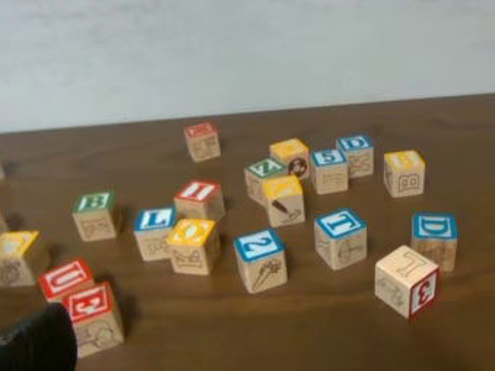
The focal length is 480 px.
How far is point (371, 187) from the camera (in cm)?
44.8
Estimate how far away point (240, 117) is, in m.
0.607
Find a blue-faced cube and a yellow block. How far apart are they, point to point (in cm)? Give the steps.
Blue-faced cube: pixel (340, 227), depth ≈ 35.0 cm
Yellow block: pixel (192, 230), depth ≈ 35.4 cm
Gap in the image plane ≈ 11.1 cm
Depth gap = 35.4 − 35.0 = 0.4 cm
Distance = √(gap in the image plane² + depth gap²) = √(11.1² + 0.4²) = 11.1 cm
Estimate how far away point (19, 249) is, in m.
0.349
